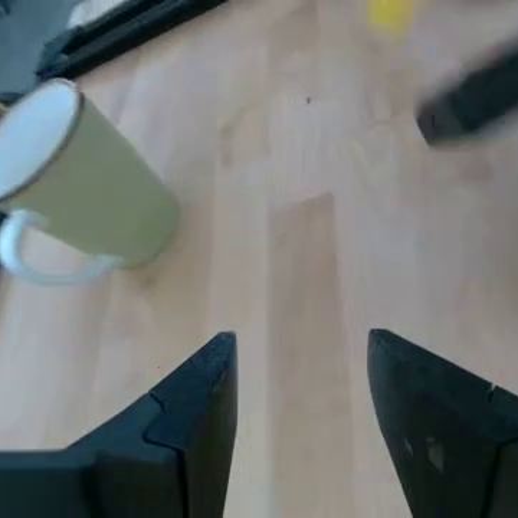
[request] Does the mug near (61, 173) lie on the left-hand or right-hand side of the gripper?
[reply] left
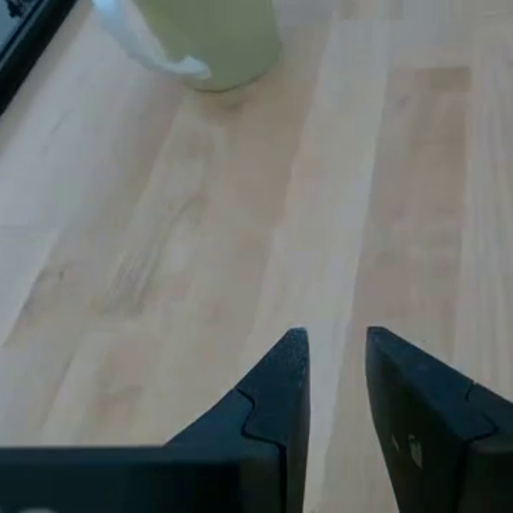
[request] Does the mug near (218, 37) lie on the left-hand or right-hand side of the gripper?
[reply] left
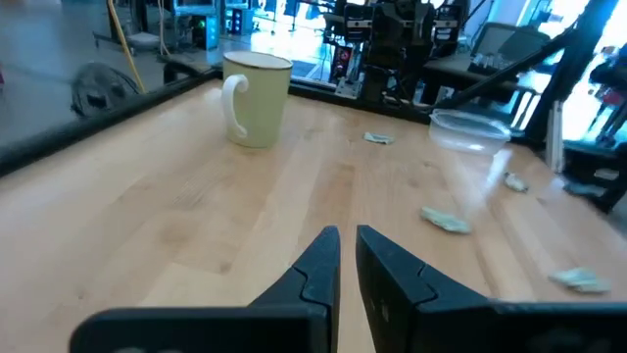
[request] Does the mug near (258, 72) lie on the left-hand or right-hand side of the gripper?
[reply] left
